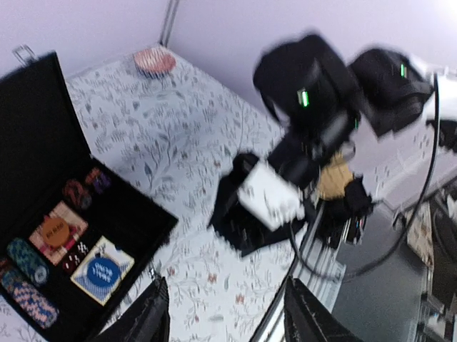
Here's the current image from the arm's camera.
the case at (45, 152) side relative to gripper (left/right): Left.
the orange disc marked BIG BLIND at (54, 228) side relative to gripper (left/right): Left.
the case distance along gripper axis: 0.232 metres.
the orange disc marked BIG BLIND at (54, 228) forward offset from the jaw tips along the approach axis: 0.171 metres.
